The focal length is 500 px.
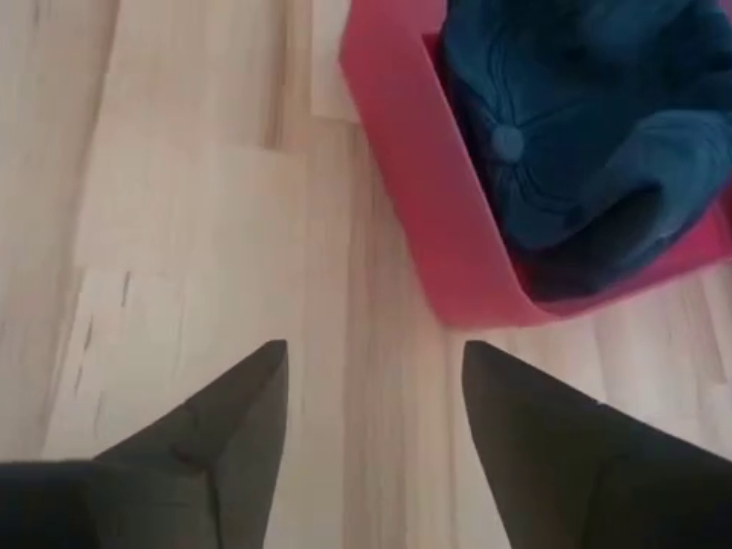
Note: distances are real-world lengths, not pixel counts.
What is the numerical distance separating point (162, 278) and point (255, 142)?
0.248ft

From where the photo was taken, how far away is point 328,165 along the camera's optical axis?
234mm

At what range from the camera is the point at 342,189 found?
233 millimetres

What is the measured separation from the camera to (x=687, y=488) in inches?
2.01

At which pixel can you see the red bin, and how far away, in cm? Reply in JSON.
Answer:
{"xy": [421, 199], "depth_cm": 21.6}

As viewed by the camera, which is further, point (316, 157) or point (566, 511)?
point (316, 157)

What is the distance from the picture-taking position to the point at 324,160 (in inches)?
9.21

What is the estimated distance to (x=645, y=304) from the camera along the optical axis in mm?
290

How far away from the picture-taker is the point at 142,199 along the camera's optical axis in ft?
0.642

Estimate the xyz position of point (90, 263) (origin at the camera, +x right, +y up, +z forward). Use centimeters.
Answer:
(-10.5, 0.4, 18.1)

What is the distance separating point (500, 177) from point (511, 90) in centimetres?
4.2

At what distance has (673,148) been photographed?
18.0 cm

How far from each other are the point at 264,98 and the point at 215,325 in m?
0.111

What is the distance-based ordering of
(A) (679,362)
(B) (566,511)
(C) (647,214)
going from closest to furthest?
1. (B) (566,511)
2. (C) (647,214)
3. (A) (679,362)

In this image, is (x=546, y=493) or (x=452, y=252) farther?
(x=452, y=252)

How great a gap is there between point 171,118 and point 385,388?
149 mm

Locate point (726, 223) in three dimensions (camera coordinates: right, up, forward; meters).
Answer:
(0.232, 0.033, 0.332)

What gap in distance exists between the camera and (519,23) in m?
0.218
